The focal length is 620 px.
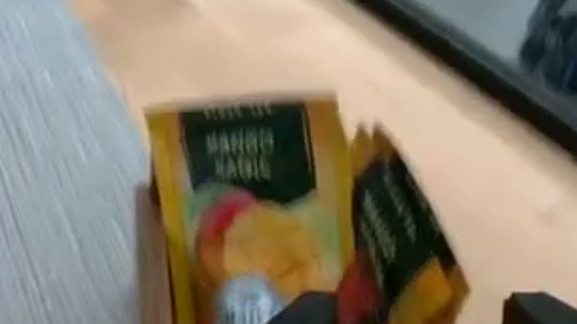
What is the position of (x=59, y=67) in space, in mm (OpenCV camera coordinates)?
(-111, -46, 320)

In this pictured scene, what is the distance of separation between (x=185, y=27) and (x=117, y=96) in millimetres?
80

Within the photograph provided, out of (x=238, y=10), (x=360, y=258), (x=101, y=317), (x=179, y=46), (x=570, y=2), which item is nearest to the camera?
(x=360, y=258)

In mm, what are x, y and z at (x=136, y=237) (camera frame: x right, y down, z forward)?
(-56, 29, 239)

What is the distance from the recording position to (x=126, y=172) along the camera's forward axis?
0.270 meters

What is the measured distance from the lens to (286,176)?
156mm

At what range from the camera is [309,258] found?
15.1cm

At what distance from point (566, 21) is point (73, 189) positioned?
2080 millimetres

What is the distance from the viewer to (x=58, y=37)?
0.341 meters

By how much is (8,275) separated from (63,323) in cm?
2.9

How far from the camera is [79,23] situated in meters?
0.354

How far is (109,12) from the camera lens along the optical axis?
37.1cm

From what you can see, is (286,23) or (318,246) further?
(286,23)

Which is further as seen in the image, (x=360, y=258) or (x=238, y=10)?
(x=238, y=10)

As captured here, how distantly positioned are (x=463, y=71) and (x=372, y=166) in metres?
0.234

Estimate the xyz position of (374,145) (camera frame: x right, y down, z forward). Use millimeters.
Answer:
(25, -5, 175)

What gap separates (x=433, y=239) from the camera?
6.02 inches

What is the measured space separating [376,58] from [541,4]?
2326 mm

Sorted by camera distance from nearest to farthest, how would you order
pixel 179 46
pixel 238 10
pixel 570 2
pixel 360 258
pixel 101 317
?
pixel 360 258, pixel 101 317, pixel 179 46, pixel 238 10, pixel 570 2

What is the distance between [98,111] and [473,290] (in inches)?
7.40

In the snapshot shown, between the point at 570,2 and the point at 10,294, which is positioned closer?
the point at 10,294

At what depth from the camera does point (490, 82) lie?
36.6cm

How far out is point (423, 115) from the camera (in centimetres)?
34.4
